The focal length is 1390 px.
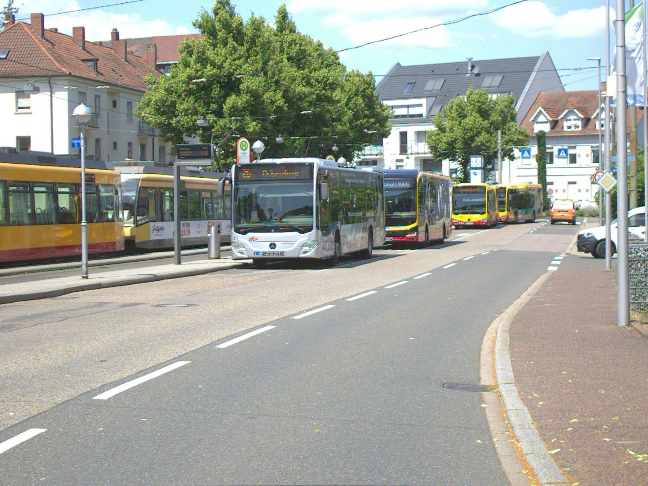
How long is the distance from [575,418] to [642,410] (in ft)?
2.21

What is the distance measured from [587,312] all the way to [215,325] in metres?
5.88

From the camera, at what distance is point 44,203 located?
131 feet

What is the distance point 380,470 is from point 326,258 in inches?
1163

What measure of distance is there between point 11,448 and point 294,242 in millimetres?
28611

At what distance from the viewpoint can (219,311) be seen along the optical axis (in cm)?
2141

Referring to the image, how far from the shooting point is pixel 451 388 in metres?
13.0

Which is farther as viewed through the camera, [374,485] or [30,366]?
[30,366]

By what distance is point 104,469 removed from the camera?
845cm

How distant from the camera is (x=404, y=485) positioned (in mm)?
8058

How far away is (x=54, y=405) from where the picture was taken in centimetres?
1102

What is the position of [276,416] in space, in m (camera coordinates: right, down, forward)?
(-0.36, 1.32, 10.69)

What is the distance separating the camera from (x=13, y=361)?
46.9 ft

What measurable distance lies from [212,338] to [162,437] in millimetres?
7413

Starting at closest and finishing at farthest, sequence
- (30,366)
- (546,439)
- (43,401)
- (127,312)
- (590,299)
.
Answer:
1. (546,439)
2. (43,401)
3. (30,366)
4. (127,312)
5. (590,299)

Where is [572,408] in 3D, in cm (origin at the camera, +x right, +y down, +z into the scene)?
(200, 132, 1119)

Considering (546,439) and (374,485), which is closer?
(374,485)

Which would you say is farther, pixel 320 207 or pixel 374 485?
pixel 320 207

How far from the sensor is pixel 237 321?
19.6 metres

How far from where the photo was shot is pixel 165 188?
2018 inches

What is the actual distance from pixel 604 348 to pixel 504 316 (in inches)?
232

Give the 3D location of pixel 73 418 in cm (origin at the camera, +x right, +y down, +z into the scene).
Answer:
(-189, 131, 1042)

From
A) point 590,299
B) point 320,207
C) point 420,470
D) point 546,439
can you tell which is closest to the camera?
point 420,470
